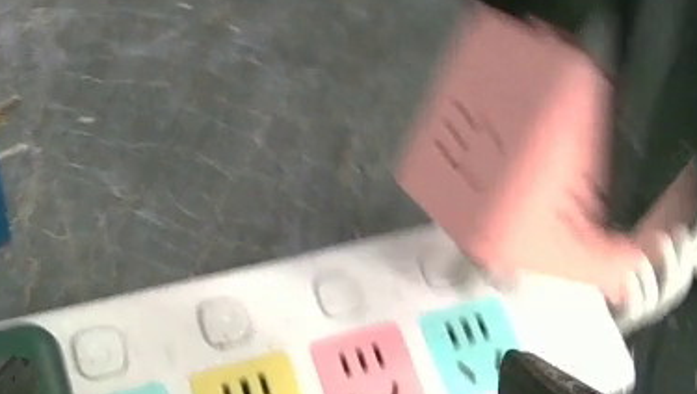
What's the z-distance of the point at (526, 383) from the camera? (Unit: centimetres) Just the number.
13.4
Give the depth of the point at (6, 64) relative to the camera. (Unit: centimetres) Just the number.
31.6
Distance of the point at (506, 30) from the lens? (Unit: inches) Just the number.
9.2
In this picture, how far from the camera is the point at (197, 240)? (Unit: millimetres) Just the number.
305
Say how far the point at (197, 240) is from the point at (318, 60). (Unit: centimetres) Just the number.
10.5
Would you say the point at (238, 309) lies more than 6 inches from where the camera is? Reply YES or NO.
YES
